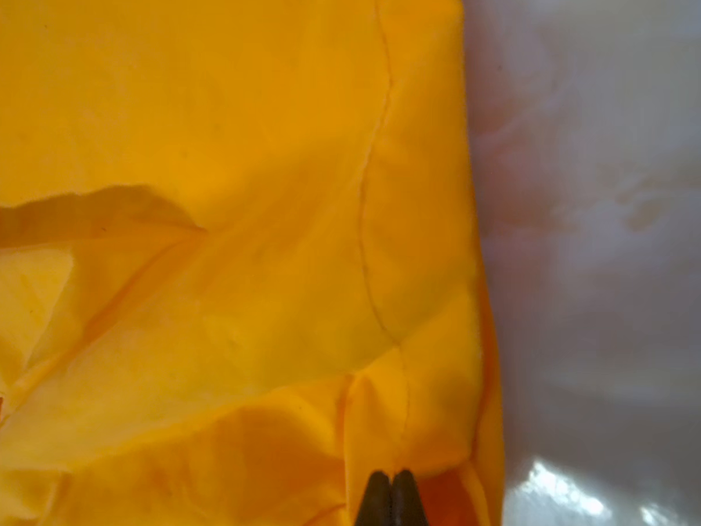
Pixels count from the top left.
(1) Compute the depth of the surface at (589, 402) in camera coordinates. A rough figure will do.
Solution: Roughly 8 centimetres.
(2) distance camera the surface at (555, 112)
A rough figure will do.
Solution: Roughly 8 centimetres.
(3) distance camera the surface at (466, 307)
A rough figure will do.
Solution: Roughly 9 centimetres.
